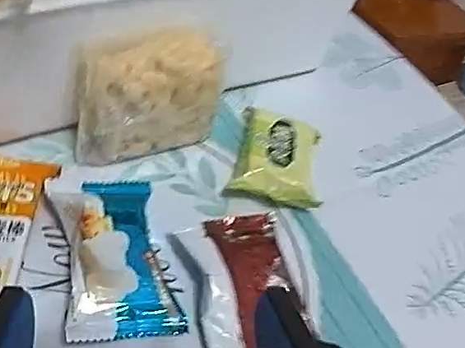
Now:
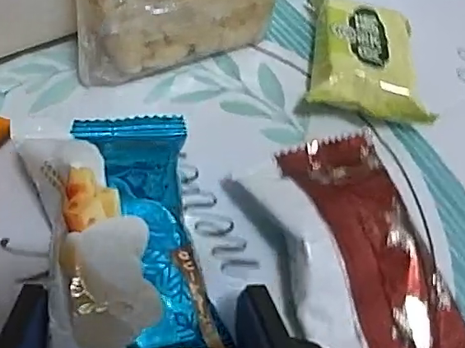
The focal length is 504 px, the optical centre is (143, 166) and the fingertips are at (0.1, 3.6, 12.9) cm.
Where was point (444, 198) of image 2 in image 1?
[321, 259]
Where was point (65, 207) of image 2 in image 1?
[80, 226]
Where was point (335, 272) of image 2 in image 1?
[230, 299]
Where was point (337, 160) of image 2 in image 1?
[245, 229]
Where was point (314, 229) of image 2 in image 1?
[221, 272]
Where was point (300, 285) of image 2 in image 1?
[205, 304]
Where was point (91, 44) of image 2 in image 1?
[87, 138]
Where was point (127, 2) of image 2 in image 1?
[113, 113]
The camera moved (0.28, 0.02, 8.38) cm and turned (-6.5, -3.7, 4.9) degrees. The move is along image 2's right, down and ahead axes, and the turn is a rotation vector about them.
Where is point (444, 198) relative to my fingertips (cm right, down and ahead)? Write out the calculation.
Same point in image 1: (321, 259)
Lens distortion: too large to triangulate
Estimated depth: about 15.4 cm
Right of the camera: about 10.5 cm
Down from the camera: about 1.1 cm
From the fingertips = (right, down, depth) - fingertips = (10.5, 1.1, 15.4) - (0.1, 3.6, 12.9) = (10.4, -2.5, 2.5) cm
Between the fingers? no
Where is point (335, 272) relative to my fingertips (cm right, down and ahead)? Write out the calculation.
Same point in image 1: (230, 299)
Lens distortion: too large to triangulate
Estimated depth: about 12.5 cm
Right of the camera: about 5.1 cm
Down from the camera: about 2.8 cm
From the fingertips = (right, down, depth) - fingertips = (5.1, 2.8, 12.5) - (0.1, 3.6, 12.9) = (5.0, -0.8, -0.4) cm
Between the fingers? maybe
